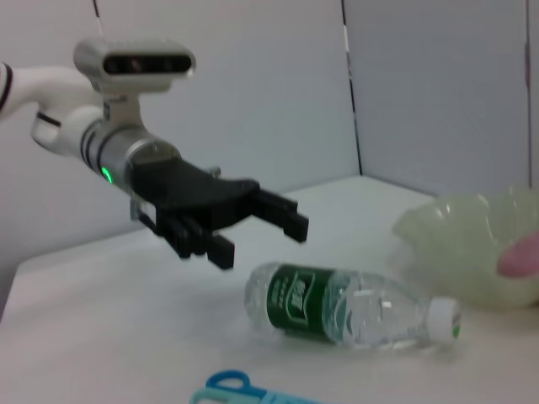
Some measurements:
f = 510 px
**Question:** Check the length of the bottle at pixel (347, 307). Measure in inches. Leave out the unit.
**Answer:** 7.1

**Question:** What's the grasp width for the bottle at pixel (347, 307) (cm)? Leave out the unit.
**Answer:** 5.8

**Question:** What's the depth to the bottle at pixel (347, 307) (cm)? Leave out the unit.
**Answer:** 40.2

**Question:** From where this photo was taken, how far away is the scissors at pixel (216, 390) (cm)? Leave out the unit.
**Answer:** 38.5

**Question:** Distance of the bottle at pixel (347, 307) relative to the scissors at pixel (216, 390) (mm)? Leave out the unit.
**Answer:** 118

